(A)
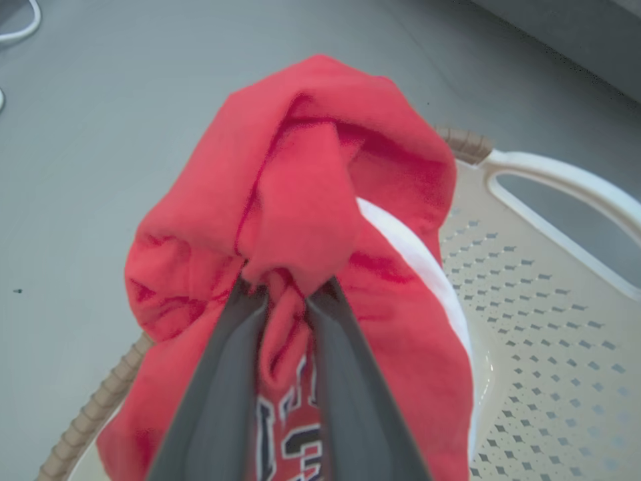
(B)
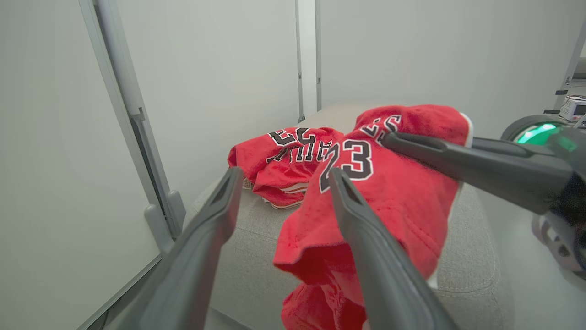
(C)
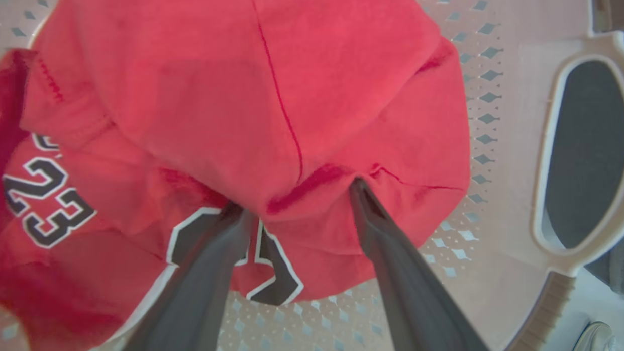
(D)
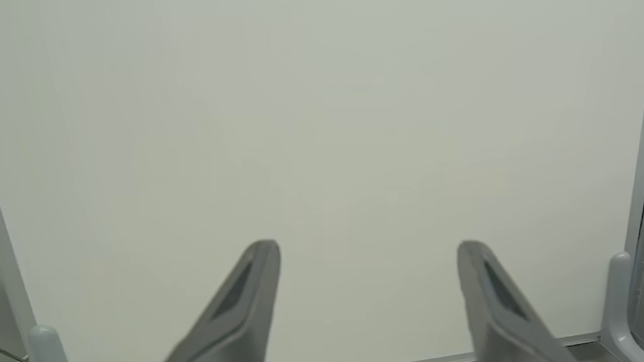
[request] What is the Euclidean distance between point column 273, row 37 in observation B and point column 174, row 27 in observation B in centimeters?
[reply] Roughly 55.6cm
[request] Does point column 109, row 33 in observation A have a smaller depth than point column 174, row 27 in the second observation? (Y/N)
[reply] Y
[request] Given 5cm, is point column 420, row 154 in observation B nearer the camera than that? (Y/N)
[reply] N
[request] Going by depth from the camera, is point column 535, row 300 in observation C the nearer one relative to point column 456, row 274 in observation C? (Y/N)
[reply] Y
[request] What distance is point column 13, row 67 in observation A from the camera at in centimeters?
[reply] Roughly 33.1cm
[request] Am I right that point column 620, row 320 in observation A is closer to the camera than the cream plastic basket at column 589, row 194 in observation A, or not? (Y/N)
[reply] N
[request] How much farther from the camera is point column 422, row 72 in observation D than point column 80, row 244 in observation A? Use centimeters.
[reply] 37.2cm
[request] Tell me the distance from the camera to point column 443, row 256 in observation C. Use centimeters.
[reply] Roughly 15.6cm
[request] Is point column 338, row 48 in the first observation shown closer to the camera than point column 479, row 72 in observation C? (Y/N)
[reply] N
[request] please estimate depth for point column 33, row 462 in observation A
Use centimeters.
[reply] Roughly 25.6cm
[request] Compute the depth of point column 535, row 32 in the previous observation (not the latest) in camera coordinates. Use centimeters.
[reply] Roughly 11.2cm
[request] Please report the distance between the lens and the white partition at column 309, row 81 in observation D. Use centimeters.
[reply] Roughly 66.4cm
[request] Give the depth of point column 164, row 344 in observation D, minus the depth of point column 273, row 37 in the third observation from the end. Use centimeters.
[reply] -32.0cm
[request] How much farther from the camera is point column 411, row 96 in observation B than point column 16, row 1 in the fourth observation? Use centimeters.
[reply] 44.9cm
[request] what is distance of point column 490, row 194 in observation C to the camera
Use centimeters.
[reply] Roughly 14.3cm
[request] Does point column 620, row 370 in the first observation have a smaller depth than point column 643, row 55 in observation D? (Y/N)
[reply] Y
